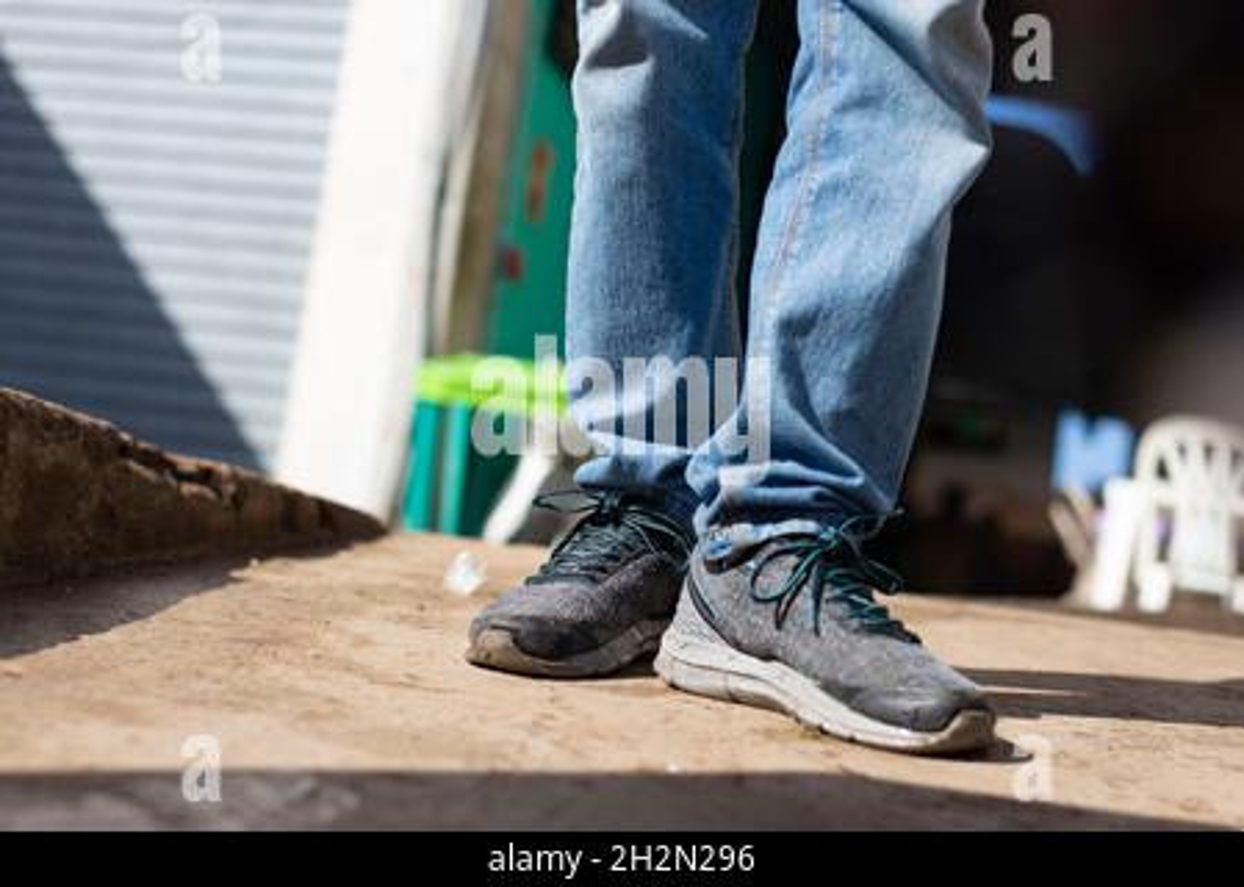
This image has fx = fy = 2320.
Can you tell how far the gray sneaker located at (818, 647) is from the camera? Round it.
Answer:
about 1.8 m
Camera-to-white shoe sole located at (796, 694) range? Round it.
Answer:
about 1.8 m
How far away from the viewer does the spot at pixel (821, 489) sit? Round it.
Answer:
about 1.8 m
What's the spatial distance between the spot at pixel (838, 187) and the gray sneaker located at (818, 647)? Round it.
Answer:
about 0.4 m
depth of the spot at pixel (843, 187)
Round it.
Answer:
about 1.8 m
depth from camera for the spot at pixel (785, 300)
Round it.
Answer:
about 1.8 m
how far away is the white shoe sole located at (796, 694) from the spot at pixel (785, 300)
Round it.
Answer:
about 0.3 m
